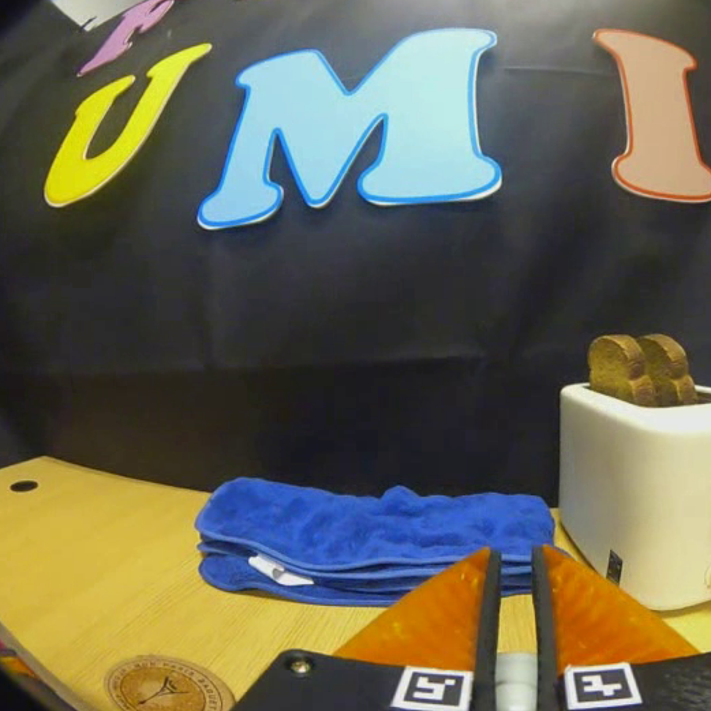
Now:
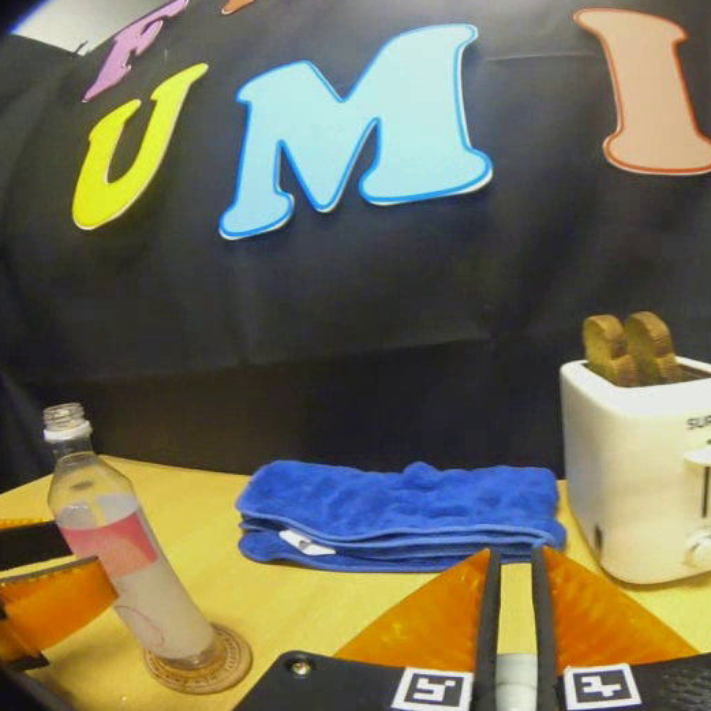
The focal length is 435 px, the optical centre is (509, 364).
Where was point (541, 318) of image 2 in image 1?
[538, 338]
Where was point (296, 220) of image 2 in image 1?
[284, 213]
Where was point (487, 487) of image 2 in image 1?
[479, 515]
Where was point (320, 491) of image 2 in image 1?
[291, 514]
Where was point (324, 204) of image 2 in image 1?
[316, 198]
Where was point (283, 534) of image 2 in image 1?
[251, 560]
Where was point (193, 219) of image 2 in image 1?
[171, 204]
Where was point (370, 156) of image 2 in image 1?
[373, 153]
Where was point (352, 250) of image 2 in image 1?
[343, 250]
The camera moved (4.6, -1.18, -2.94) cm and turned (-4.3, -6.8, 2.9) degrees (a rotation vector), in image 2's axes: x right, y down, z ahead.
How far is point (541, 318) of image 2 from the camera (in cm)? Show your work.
Match in image 1: (538, 338)
Lens distortion: small
Corrected for the turn = (538, 338) rotated by (4.3, 6.8, -2.9) degrees = (589, 302)
Parallax in x = 589 − 541 = 48 px
Pixels from centre = 589 − 509 = 80 px
Depth = (focal length × move right − pixels from centre × move ahead) / parallax = (435 × 4.6 − 80 × (-2.94)) / 48 = (2001 − (-235.2)) / 48 = 2236.2 / 48 = 46.6 cm
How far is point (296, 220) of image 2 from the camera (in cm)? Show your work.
Match in image 1: (284, 213)
Lens distortion: too large to triangulate
Depth ≈ 43.7 cm
